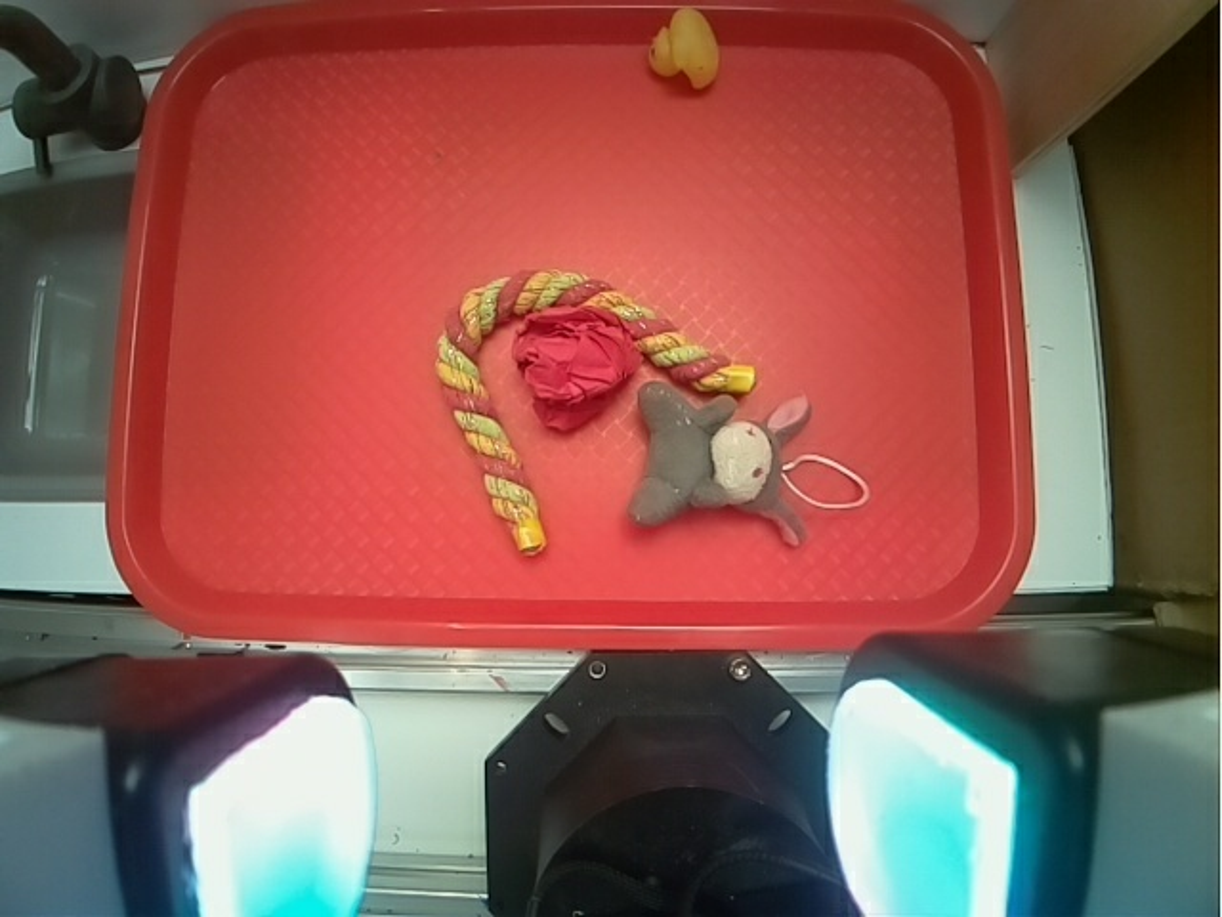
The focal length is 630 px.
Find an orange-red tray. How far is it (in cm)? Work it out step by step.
Pixel: (289, 230)
Endpoints: (123, 325), (1022, 325)
Size in the image = 1022 − 123 = 899 px
Real size ≈ 41.7 cm
Distance from the camera = focal length × real size ÷ size in the image = 630 × 41.7 ÷ 899 = 29.2 cm
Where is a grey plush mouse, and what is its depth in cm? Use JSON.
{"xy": [709, 459], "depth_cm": 26.3}
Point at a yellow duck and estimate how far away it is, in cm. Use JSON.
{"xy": [686, 48], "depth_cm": 28.6}
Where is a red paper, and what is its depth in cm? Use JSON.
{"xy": [575, 367], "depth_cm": 25.9}
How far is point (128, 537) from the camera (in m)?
0.28
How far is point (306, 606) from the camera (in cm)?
28.2
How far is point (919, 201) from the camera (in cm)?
29.5
